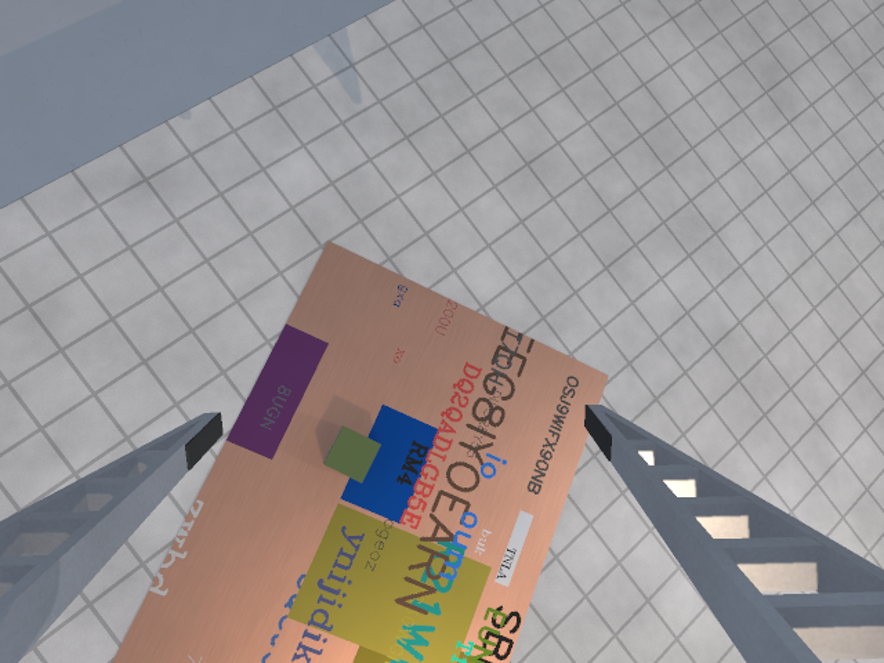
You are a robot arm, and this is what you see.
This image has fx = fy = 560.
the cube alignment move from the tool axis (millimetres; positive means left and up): (45, -98)
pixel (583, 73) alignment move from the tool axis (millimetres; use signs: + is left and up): (-140, 172)
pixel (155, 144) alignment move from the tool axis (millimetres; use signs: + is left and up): (189, 103)
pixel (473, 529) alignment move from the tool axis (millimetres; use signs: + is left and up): (-37, -166)
